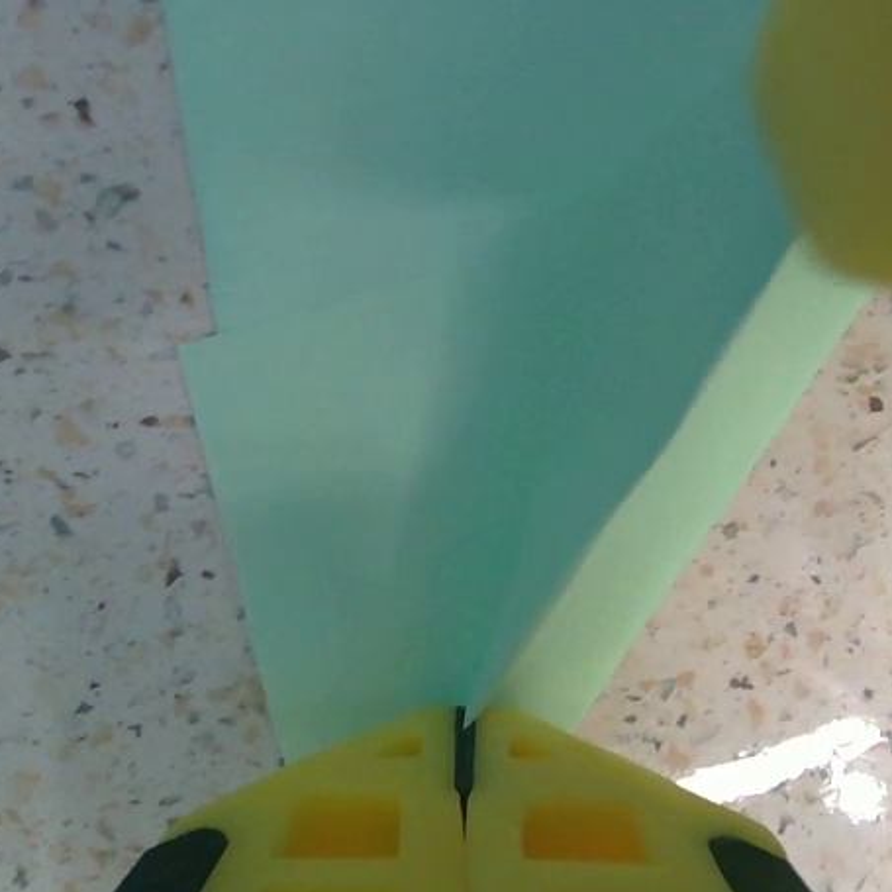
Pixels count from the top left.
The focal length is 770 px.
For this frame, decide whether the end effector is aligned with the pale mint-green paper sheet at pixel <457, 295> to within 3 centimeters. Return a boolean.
False
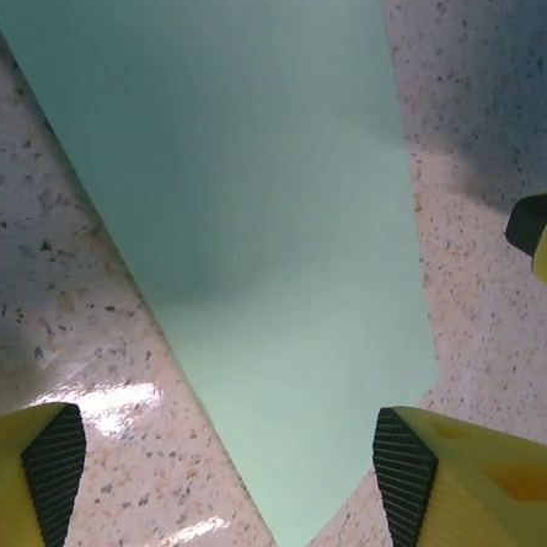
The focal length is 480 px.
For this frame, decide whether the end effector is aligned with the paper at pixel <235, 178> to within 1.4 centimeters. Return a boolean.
False
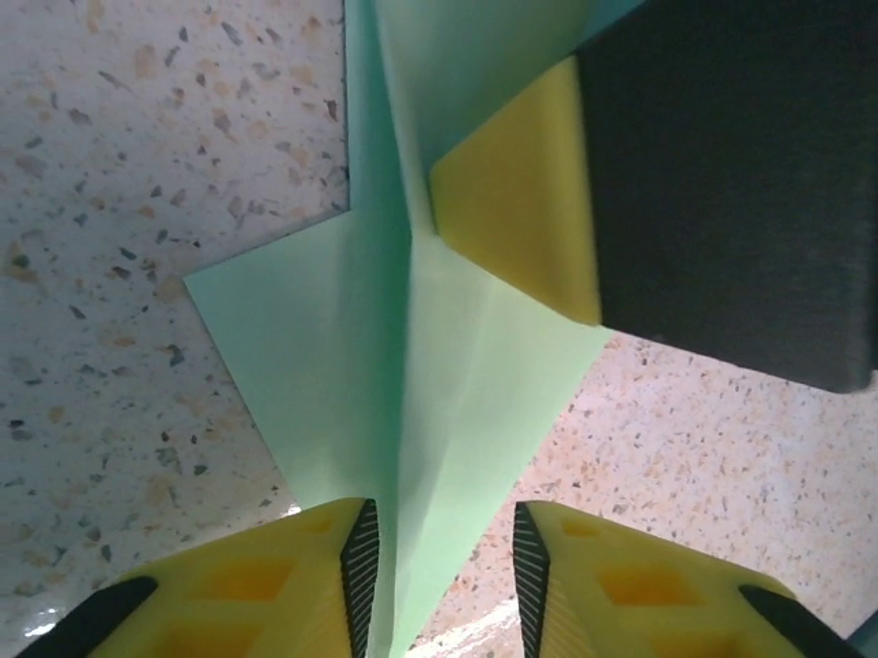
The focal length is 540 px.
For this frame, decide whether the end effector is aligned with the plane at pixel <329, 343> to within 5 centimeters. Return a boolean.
True
